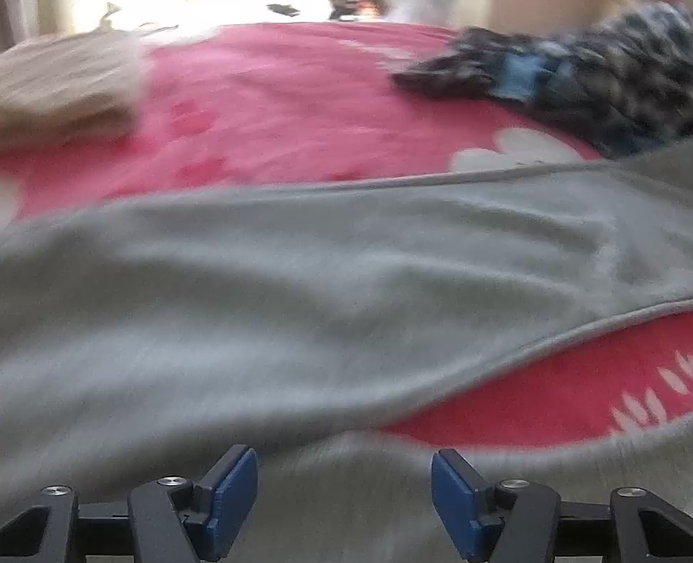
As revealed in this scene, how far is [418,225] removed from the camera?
0.37 m

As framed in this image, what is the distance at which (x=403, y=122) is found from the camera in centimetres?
51.4

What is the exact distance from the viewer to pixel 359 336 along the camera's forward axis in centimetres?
28.4

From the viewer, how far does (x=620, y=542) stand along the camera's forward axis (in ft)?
0.23

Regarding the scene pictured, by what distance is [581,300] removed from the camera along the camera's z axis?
32.5cm

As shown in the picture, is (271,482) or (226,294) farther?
(226,294)

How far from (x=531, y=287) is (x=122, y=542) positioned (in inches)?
11.56

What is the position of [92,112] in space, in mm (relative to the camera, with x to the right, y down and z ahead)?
(-228, -157, 425)

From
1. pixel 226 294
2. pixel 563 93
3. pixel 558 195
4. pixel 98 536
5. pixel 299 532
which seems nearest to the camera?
pixel 98 536

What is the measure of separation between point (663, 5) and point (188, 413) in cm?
83.3

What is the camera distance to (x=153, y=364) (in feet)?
0.81

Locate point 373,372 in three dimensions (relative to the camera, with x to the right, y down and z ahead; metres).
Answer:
(0.014, 0.046, 0.267)

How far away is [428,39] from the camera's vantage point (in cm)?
70.9

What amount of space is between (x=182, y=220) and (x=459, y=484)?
0.27 meters

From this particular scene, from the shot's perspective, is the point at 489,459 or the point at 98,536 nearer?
the point at 98,536

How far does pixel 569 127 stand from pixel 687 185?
0.508ft

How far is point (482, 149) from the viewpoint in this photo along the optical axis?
495 mm
